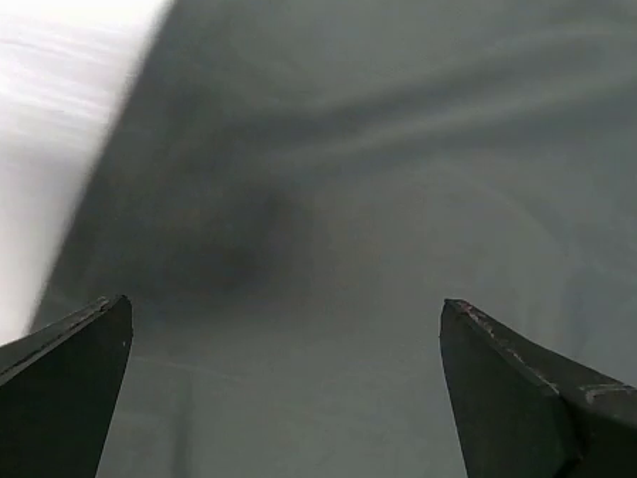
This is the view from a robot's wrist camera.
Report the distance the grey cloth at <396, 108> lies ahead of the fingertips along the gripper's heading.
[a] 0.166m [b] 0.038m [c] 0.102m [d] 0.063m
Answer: c
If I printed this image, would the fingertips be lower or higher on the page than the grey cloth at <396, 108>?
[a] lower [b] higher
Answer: a
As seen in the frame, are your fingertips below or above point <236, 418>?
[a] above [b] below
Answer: a
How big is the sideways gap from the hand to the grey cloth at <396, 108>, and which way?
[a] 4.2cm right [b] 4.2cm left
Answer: a
